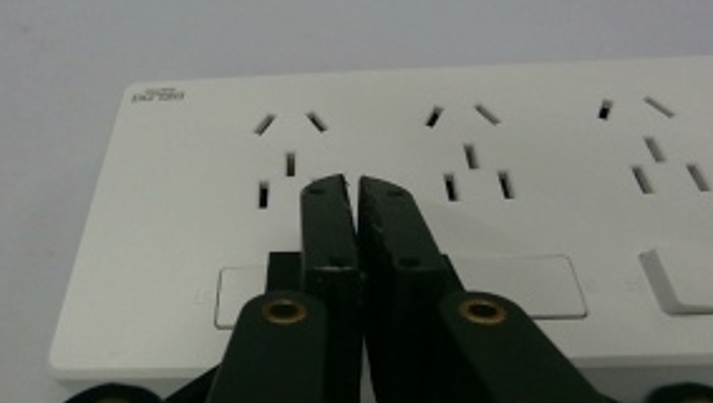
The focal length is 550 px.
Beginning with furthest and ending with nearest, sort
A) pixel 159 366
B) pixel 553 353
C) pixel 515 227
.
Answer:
pixel 515 227 > pixel 159 366 > pixel 553 353

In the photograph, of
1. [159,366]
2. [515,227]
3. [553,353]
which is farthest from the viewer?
[515,227]

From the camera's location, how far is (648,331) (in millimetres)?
110

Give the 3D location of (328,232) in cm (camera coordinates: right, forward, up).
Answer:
(-0.4, 8.4, -0.5)

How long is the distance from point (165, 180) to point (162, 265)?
0.96 inches

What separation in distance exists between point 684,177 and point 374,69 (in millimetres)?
99

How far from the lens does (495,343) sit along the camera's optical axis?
66 mm

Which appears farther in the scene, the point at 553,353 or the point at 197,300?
the point at 197,300

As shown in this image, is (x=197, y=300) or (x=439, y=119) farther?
(x=439, y=119)

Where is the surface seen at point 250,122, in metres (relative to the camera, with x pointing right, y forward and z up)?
(-0.028, 0.141, 0.021)

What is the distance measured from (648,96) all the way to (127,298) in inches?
5.40

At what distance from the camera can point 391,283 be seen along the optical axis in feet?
0.251

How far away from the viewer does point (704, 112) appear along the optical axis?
145mm

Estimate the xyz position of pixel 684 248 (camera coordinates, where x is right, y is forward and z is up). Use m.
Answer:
(0.066, 0.118, -0.009)

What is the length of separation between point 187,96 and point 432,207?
0.241 ft

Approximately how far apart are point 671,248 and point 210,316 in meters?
0.095

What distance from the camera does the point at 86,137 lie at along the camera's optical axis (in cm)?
17.0

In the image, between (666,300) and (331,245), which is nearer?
(331,245)

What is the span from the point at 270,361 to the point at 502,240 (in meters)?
0.073

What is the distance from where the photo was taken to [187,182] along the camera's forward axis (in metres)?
0.129

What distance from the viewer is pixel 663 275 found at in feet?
0.374

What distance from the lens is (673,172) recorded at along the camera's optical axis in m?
0.133

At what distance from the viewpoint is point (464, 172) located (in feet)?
0.434
